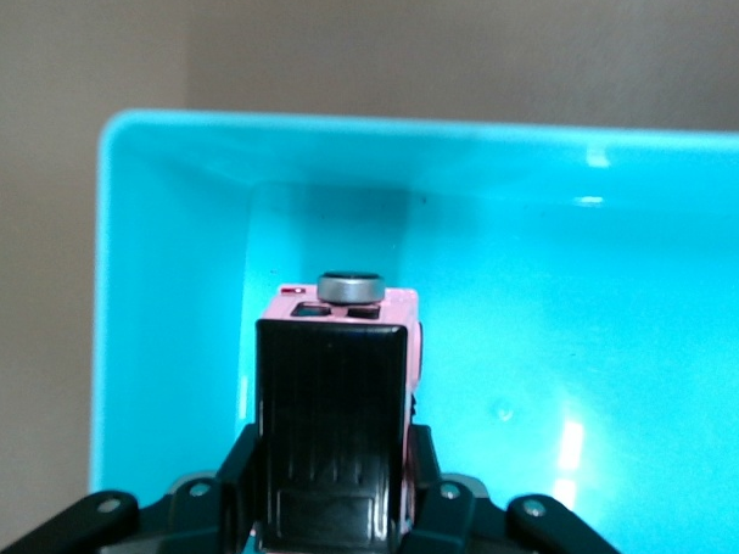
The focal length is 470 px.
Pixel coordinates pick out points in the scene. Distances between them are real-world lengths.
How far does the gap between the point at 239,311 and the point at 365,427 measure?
0.15 meters

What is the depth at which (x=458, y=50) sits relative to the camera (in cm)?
23.4

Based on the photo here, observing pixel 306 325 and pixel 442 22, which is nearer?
pixel 306 325

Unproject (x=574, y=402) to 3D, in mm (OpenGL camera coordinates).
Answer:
(103, -63, -236)

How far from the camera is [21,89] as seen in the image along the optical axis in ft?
0.95

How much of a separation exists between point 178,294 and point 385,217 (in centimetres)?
10.9

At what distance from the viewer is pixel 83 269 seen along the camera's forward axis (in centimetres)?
28.9

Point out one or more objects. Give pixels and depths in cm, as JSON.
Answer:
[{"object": "jeep", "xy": [336, 425], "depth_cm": 13.6}]

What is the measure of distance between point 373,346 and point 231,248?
0.14 m

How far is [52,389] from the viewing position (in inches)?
11.86

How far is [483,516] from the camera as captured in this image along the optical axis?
11.1 cm

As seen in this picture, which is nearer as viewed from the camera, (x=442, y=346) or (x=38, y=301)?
(x=442, y=346)

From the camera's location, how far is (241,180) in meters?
0.25

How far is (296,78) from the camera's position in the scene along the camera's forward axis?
0.25 metres

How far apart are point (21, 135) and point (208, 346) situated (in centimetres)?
19.0

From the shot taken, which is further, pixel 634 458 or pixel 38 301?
pixel 38 301

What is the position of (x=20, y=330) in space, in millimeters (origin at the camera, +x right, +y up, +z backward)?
(-227, -35, -303)

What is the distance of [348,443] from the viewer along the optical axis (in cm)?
13.6
